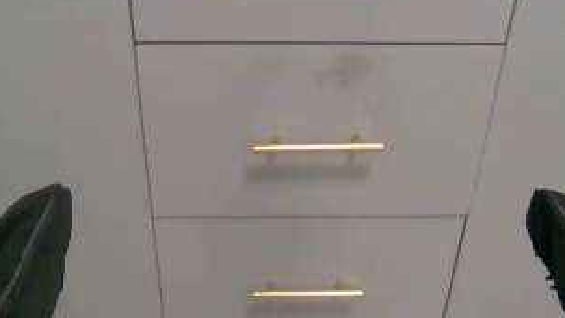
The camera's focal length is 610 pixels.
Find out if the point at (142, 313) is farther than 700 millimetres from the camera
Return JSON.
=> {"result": true}
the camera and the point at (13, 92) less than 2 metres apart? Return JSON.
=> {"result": true}
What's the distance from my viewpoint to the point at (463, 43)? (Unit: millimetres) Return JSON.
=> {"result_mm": 717}
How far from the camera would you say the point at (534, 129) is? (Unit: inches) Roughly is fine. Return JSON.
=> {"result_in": 31}
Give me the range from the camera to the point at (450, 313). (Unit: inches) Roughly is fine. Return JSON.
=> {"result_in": 37}
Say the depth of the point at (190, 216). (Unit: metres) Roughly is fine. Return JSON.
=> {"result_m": 0.81}
